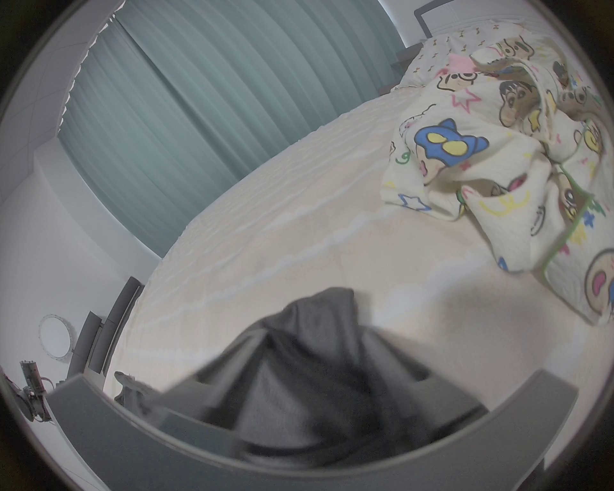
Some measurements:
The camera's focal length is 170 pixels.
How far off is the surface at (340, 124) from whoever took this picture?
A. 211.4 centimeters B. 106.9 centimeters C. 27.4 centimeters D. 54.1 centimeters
D

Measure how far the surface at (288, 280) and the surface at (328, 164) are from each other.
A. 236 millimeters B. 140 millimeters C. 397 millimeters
A

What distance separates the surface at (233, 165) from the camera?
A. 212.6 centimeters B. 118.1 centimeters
B

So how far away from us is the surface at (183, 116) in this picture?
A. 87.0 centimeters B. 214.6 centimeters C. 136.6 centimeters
A

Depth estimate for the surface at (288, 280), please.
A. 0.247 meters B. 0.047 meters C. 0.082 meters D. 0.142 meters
D

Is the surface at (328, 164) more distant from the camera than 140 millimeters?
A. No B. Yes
B

